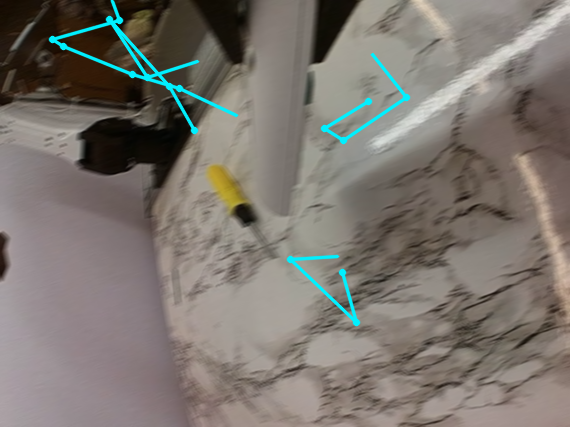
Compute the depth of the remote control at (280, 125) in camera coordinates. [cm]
9.6cm.
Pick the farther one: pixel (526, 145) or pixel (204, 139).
Pixel (204, 139).
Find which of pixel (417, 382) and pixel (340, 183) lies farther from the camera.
Pixel (340, 183).
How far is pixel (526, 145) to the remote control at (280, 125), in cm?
10.8cm.
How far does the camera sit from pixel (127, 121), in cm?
42.6cm.
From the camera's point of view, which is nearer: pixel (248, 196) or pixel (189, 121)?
Pixel (248, 196).
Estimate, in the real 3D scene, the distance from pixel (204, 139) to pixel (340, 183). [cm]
24.2cm.
